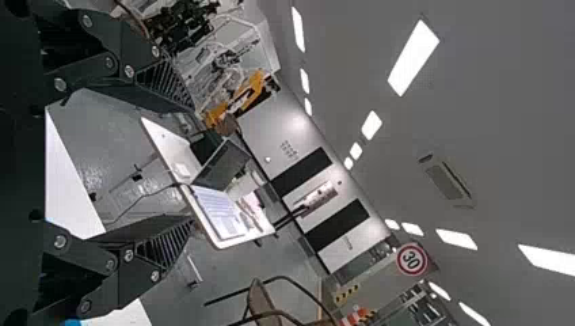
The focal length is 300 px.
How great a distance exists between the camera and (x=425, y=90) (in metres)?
3.298

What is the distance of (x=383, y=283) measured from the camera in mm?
7477

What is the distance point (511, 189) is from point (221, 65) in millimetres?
3957

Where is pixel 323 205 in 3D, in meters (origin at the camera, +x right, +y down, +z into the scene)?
(1.043, 1.474, 9.849)

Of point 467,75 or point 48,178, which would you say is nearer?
point 48,178

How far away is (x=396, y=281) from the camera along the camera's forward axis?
24.370 ft

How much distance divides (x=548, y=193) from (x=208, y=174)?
114.44 inches

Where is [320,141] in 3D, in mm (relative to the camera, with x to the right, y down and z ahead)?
(917, -631, 9489)

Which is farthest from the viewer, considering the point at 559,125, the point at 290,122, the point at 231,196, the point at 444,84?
the point at 290,122

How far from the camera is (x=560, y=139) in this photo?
212.9cm

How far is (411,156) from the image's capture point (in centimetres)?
473.9

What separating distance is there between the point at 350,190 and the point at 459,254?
15.140 feet

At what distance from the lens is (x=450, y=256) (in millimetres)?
5917

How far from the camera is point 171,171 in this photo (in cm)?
105.9

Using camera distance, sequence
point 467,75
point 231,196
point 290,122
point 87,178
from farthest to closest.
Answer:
point 290,122 > point 467,75 > point 87,178 > point 231,196

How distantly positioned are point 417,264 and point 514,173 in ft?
7.306

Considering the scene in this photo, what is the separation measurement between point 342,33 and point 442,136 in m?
2.005

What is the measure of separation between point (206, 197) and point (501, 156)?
9.397ft

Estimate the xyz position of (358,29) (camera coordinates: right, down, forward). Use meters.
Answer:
(0.851, -1.694, 3.755)

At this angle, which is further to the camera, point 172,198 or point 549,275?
point 549,275

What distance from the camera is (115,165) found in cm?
221.5

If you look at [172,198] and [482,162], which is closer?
[172,198]

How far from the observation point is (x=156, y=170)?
2.805 metres
